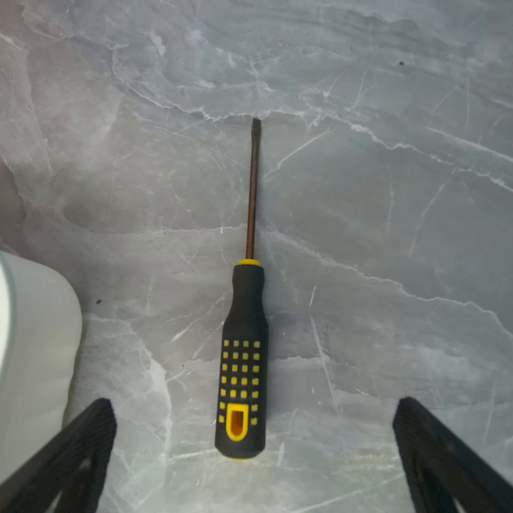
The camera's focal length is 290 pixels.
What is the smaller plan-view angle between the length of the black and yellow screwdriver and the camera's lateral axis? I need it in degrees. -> about 88 deg
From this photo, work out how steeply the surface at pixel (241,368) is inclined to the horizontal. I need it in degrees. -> about 7 deg
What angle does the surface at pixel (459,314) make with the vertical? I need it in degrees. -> about 90 deg
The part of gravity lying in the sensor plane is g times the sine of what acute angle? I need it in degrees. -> about 14 deg
